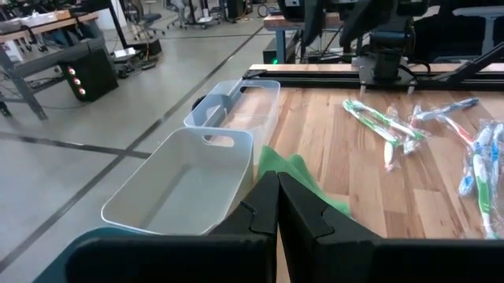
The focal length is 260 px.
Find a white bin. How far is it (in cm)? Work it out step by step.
Pixel: (239, 107)
Edge pixels: (210, 92), (274, 127)
Size in the image = sqrt((274 - 210)**2 + (127 - 92)**2) = 73 px
Physical size ~ 16.6 cm
Depth = focal length * physical size / size in the image = 260 * 16.6 / 73 = 59.1 cm
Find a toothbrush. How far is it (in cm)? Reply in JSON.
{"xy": [366, 121], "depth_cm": 52.2}
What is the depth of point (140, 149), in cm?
212.0
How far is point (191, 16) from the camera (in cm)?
582.2
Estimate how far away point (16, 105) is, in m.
3.157
